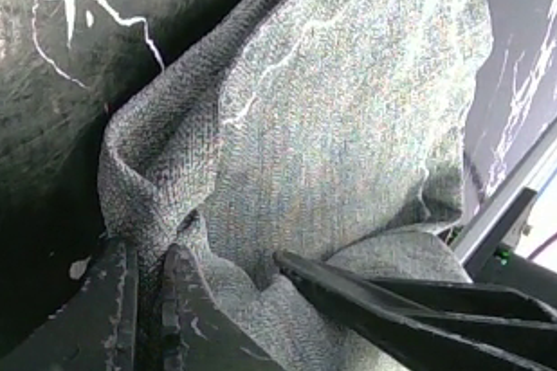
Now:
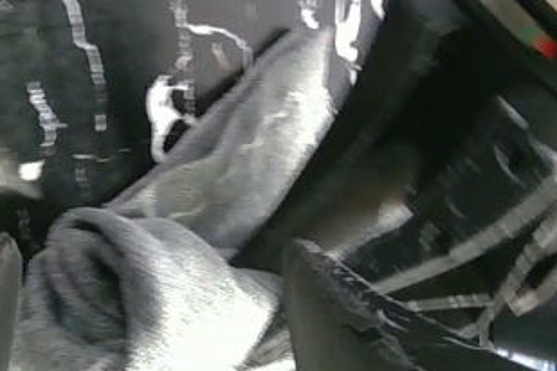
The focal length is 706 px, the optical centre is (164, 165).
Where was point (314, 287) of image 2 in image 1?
on the gripper
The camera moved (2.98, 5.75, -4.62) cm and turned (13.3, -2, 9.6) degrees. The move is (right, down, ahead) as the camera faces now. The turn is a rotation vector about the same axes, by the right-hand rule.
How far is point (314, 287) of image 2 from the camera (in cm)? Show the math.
In image 1: it moves with the camera, so can't triangulate
Depth ≈ 12.4 cm
